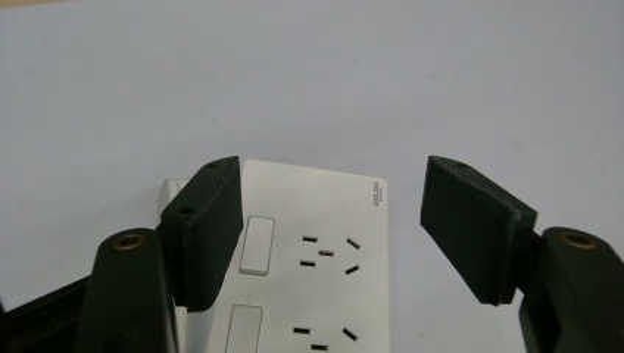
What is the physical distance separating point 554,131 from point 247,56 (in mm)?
247

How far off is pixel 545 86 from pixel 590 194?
9.9cm

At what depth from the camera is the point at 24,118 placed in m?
0.198

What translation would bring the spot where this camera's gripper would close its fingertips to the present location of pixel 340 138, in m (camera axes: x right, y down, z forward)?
(0.010, -0.028, 0.111)

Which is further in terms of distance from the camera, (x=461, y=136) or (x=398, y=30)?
(x=398, y=30)

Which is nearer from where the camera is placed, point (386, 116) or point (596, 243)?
point (596, 243)

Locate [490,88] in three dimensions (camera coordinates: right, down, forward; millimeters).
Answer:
(147, -72, 261)

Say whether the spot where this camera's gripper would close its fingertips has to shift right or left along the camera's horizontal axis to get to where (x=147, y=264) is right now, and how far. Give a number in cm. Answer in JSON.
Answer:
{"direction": "left", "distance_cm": 4.1}

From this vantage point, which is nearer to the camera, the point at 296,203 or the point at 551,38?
the point at 296,203

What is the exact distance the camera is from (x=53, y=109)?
7.97 inches

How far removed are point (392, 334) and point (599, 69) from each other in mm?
307

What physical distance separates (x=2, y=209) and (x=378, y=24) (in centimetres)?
29.0

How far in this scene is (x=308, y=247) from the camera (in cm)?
16.5

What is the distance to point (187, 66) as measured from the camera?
22.9 cm

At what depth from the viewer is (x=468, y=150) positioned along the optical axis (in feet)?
0.765

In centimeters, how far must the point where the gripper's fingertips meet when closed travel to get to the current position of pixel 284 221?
6.6

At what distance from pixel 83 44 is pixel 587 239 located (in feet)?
0.961

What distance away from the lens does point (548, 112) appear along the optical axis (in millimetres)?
259

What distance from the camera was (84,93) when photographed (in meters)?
0.210

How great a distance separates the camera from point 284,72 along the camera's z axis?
0.785 feet

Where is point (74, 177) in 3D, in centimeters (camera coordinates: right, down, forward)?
(-14.1, 0.0, 18.7)

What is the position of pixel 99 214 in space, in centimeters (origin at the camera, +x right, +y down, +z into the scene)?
(-12.2, 2.1, 18.1)

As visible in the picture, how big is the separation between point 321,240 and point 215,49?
0.167 meters

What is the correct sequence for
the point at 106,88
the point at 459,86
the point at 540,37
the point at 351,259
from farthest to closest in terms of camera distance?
the point at 540,37, the point at 459,86, the point at 106,88, the point at 351,259

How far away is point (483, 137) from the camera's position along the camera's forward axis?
240 mm

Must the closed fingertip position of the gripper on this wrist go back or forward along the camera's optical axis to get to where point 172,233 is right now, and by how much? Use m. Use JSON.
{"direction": "back", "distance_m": 0.043}

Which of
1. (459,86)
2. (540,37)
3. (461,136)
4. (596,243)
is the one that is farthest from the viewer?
(540,37)
